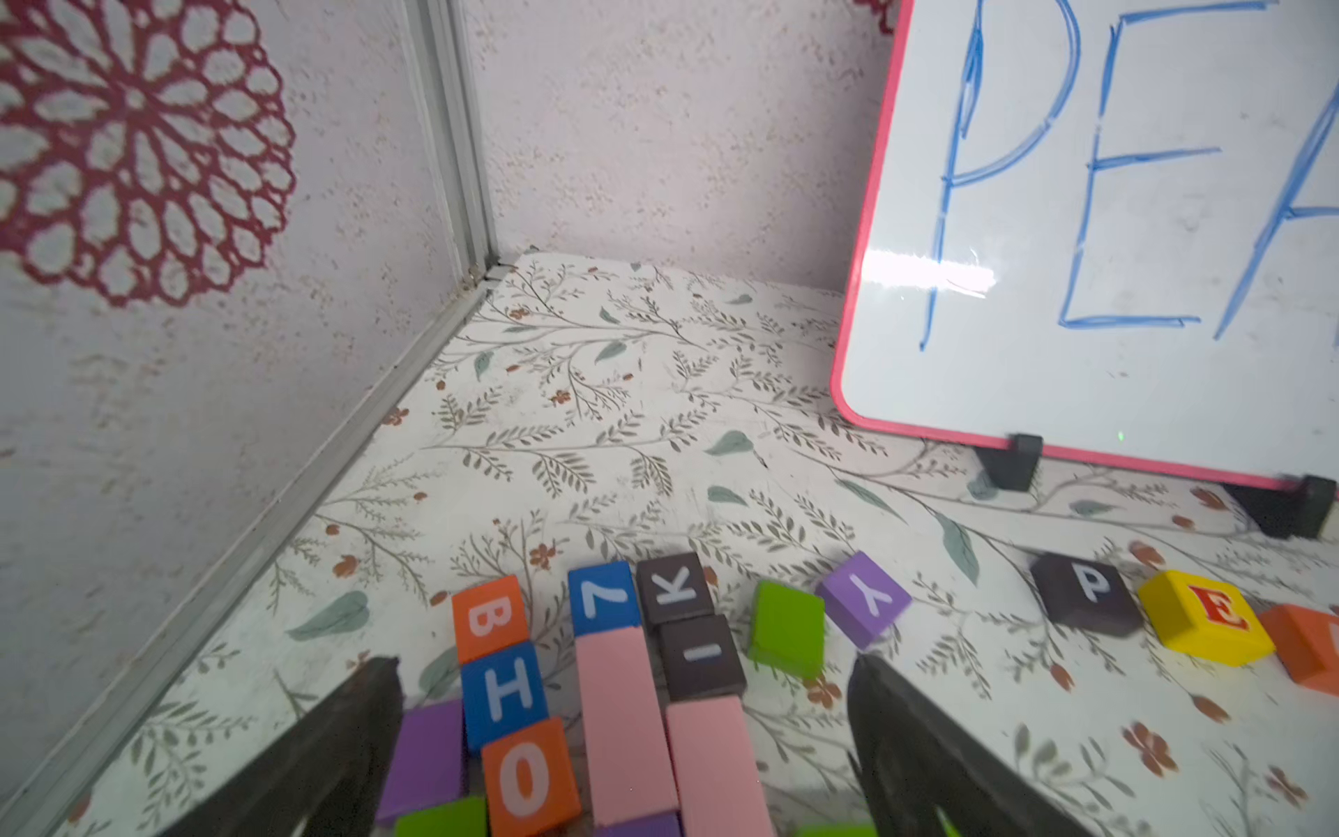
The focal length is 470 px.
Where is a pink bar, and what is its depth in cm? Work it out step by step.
Position in the image: (630, 768)
Edge pixels: (584, 732), (661, 718)
Span in pixels = √((661 − 584)² + (732 − 718)²) = 78 px
Real span ≈ 2.9 cm
Distance from the camera = focal length × real span ÷ span in pixels = 470 × 2.9 ÷ 78 = 17.5 cm
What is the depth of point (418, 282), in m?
0.423
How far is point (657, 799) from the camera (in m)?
0.161
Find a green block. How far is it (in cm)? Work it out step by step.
Position in the image: (788, 612)
Edge pixels: (753, 625), (824, 634)
Span in pixels = √((824 − 753)² + (634 − 625)²) = 72 px
Real span ≈ 3.0 cm
Distance from the camera = focal length × real span ÷ span in pixels = 470 × 3.0 ÷ 72 = 19.6 cm
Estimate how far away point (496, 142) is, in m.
0.450
